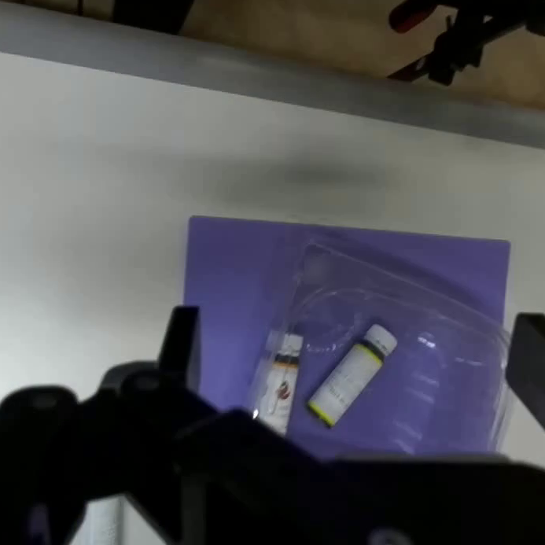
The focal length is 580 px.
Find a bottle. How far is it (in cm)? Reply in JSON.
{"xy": [357, 369], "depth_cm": 42.4}
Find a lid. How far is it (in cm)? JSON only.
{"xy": [381, 339], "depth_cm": 42.9}
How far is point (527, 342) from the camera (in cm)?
15.0
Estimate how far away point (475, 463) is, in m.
0.097
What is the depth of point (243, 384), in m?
0.406
